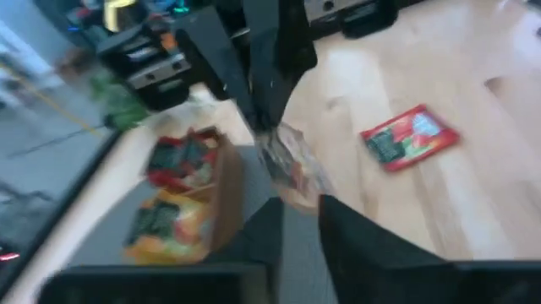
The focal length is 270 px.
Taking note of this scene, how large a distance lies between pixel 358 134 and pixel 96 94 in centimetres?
46.6

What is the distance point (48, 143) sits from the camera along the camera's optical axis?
338.8cm

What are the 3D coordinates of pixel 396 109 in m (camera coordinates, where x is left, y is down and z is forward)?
(-0.143, -0.053, 0.316)

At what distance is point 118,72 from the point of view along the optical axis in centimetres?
17.9

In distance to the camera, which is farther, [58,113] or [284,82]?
[58,113]

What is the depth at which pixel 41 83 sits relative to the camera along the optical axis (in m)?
3.922

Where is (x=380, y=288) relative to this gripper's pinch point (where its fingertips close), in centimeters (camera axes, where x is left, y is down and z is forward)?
(-1.2, 0.9, -5.3)

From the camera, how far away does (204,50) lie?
143 millimetres

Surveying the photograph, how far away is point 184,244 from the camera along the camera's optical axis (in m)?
0.244

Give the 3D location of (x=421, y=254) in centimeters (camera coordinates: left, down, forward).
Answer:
(-3.3, 2.2, 6.1)

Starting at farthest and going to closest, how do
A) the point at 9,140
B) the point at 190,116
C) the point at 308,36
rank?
the point at 9,140, the point at 190,116, the point at 308,36

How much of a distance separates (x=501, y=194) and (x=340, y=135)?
160 millimetres

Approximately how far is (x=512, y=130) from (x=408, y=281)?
0.898 ft

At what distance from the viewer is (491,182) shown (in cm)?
21.6

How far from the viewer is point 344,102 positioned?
365 mm

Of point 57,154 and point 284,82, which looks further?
point 57,154

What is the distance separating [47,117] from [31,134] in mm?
360

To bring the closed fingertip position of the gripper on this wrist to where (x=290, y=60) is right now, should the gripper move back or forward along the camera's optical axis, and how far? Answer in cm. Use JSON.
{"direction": "forward", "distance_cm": 4.9}

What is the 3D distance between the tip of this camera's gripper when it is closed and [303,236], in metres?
0.154

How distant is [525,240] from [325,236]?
0.590 feet

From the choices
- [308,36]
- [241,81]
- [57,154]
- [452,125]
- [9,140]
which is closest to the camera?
[241,81]

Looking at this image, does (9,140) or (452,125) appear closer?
(452,125)

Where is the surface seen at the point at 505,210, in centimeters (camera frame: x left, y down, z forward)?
(-17.1, 4.1, 19.9)

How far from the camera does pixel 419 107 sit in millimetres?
298

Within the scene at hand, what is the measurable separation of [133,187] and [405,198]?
394mm

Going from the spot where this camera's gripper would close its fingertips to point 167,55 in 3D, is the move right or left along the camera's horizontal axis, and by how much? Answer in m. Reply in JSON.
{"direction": "left", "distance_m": 0.079}

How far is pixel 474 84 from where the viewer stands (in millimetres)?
293
